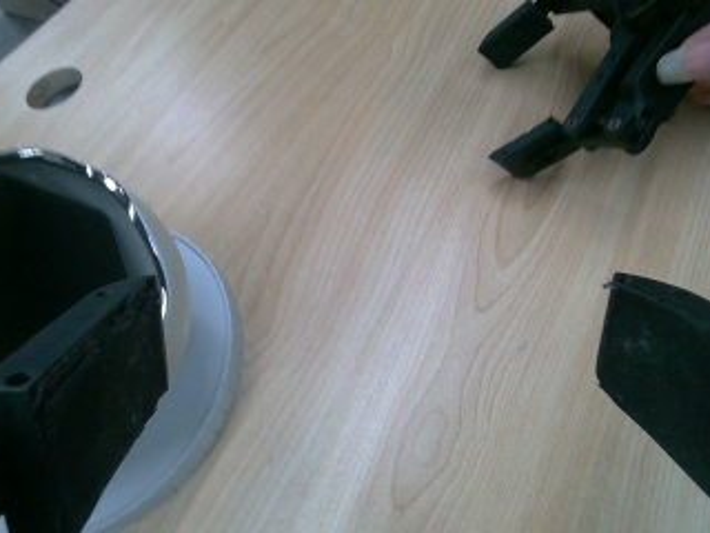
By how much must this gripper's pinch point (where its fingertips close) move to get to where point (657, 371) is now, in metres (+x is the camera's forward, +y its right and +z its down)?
(-0.032, 0.047, 0.010)

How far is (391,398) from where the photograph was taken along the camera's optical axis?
223 mm

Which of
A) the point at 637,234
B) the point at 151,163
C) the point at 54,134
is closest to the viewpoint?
the point at 637,234

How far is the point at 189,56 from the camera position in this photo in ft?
1.228

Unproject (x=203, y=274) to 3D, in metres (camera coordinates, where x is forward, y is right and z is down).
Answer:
(0.255, -0.082, 0.004)

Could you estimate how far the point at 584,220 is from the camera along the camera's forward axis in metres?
0.257

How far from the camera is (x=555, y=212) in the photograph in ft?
0.859

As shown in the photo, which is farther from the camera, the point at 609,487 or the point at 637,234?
the point at 637,234

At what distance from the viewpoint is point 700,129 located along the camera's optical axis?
276 millimetres

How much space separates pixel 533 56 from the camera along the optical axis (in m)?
0.322

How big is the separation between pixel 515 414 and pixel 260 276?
0.145 meters

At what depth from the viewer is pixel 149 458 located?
210 mm

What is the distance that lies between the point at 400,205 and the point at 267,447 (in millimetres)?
147

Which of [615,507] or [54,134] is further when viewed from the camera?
[54,134]

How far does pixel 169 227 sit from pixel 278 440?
14.9cm

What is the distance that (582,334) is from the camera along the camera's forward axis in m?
0.227

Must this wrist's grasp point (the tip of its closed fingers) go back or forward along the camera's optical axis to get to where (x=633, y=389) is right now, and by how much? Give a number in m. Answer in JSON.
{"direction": "back", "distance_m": 0.026}

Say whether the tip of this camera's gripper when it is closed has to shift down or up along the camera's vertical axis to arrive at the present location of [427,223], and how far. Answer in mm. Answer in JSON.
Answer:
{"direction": "up", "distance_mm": 31}

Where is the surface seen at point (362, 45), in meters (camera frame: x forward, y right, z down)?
(0.352, 0.005, -0.161)

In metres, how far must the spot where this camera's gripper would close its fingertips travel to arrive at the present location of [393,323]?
0.130

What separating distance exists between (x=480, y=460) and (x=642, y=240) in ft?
0.451

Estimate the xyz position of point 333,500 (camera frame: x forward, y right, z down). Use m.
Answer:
(0.205, -0.009, 0.100)

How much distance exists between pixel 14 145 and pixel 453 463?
1.236 ft

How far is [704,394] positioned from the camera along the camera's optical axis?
0.242ft

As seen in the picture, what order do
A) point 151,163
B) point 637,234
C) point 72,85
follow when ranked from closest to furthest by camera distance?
1. point 637,234
2. point 151,163
3. point 72,85

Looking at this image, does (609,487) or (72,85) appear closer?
(609,487)

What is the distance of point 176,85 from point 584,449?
35.0cm
